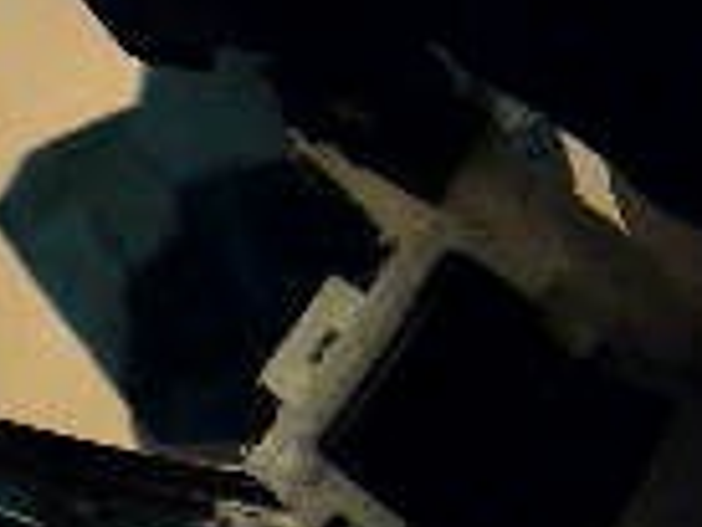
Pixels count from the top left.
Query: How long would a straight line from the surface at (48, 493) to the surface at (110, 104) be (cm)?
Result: roughly 42.0 cm
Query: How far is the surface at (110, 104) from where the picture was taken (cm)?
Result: roughly 21.2 cm
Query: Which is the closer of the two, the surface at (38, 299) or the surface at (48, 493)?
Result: the surface at (38, 299)
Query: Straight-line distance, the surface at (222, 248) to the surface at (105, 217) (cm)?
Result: roughly 7.7 cm
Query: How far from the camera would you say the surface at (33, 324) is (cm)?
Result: roughly 21.9 cm
